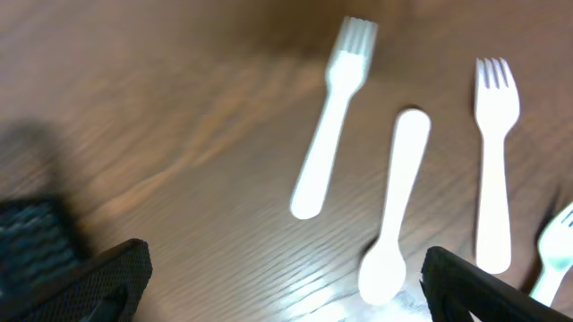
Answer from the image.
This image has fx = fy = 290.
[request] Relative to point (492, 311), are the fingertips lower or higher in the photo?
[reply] higher
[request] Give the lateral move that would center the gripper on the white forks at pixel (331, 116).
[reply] right 4 cm
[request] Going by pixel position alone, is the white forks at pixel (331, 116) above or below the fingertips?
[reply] above
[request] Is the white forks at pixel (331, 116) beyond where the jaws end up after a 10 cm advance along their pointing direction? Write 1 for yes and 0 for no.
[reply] 1
